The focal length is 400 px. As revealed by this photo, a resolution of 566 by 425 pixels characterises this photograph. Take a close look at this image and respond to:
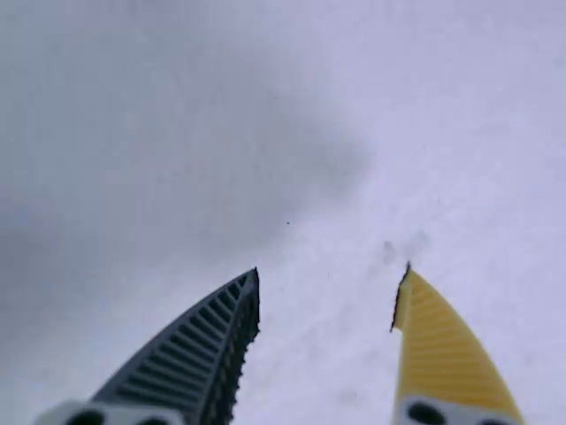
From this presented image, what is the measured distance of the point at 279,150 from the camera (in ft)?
0.497

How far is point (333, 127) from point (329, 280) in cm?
6.0

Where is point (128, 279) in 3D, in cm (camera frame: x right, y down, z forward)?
(-5.4, 2.3, 14.1)

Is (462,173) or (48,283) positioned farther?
(462,173)

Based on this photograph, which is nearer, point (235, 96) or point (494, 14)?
point (235, 96)

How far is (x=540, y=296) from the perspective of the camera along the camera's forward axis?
17.4 centimetres

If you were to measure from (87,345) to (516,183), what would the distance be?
18.0 cm

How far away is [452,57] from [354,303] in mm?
108

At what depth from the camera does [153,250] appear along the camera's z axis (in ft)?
0.468

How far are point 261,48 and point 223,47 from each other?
1.4 centimetres

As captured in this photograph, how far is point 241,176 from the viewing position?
14.9 cm

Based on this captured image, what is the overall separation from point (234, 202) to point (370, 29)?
0.087 metres

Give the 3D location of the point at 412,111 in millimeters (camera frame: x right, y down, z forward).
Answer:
(52, -41, 162)

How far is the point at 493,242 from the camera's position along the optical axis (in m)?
0.169

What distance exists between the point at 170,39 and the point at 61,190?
65 mm

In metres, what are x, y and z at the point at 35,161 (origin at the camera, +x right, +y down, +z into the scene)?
(-0.083, -0.018, 0.135)

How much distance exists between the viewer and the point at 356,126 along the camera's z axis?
157mm

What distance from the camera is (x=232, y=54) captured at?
0.486ft

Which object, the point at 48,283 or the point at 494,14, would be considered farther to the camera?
the point at 494,14

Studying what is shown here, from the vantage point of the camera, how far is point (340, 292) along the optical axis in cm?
15.6

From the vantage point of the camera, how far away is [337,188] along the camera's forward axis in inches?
6.14
